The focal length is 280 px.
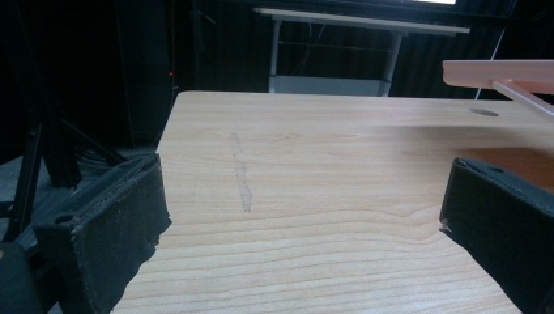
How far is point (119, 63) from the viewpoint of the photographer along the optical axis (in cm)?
120.7

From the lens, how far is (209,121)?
1.328 feet

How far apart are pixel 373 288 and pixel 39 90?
1003 millimetres

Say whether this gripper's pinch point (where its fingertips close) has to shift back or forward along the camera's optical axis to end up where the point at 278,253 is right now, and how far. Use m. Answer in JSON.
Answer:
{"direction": "forward", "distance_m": 0.087}

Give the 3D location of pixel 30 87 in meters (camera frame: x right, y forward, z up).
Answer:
(-0.692, 0.793, 0.196)

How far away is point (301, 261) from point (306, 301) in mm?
30

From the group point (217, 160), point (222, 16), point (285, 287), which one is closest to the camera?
point (285, 287)

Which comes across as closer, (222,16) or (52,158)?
(52,158)

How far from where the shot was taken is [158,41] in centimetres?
121.1

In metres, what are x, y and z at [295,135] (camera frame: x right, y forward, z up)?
(0.027, 0.382, 0.028)

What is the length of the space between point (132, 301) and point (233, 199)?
0.109 m

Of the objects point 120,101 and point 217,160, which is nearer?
point 217,160

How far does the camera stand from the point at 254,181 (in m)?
0.277

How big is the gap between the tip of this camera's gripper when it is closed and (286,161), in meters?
0.202

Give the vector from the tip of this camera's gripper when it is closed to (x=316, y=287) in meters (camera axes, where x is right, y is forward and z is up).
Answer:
(0.015, 0.064, -0.075)

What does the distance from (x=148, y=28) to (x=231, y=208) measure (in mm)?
1219

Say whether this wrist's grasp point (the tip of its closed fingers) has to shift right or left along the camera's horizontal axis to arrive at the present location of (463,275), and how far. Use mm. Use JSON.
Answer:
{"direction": "right", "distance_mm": 116}

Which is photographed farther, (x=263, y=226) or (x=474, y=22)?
(x=474, y=22)

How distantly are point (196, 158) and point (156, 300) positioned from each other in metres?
0.168

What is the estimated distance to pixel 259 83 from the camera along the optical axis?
1.351m

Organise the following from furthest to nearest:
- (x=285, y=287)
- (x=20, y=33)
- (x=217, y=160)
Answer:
(x=20, y=33), (x=217, y=160), (x=285, y=287)

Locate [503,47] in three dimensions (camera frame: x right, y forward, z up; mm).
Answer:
(1207, 1484, 575)

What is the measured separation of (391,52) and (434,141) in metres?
1.070

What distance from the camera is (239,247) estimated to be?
20.1 cm

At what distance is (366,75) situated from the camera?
4.673 ft

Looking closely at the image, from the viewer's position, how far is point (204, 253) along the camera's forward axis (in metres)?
0.194

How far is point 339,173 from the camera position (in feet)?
0.986
